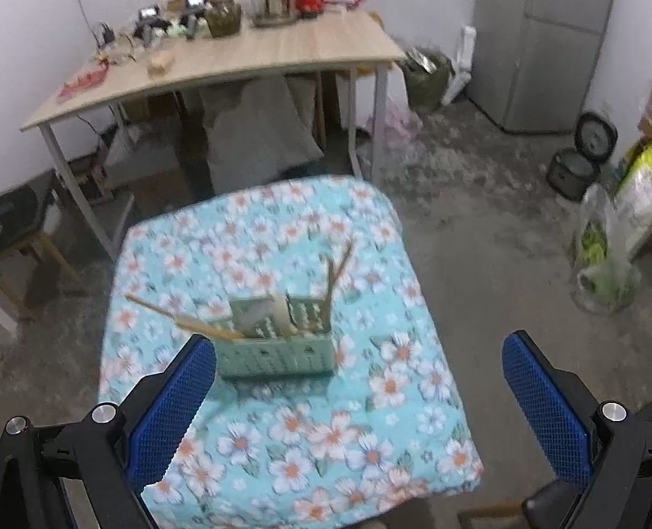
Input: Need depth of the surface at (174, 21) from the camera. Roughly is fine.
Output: 109 centimeters.
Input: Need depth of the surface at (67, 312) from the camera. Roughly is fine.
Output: 117 centimeters.
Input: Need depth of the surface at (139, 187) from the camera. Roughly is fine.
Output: 120 centimeters.
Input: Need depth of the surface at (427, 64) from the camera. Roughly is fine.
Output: 170 centimeters.
